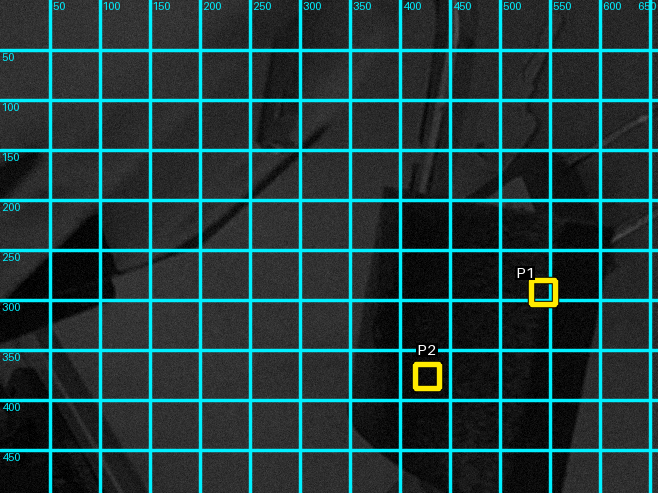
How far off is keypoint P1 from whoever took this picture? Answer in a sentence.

From where the picture was taken, keypoint P1 is about 7.2 cm away.

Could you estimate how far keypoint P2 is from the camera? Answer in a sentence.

From where the picture was taken, keypoint P2 is about 8.2 cm away.

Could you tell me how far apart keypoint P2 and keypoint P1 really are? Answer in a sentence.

Keypoint P2 and keypoint P1 sit about 1.6 cm from each other.

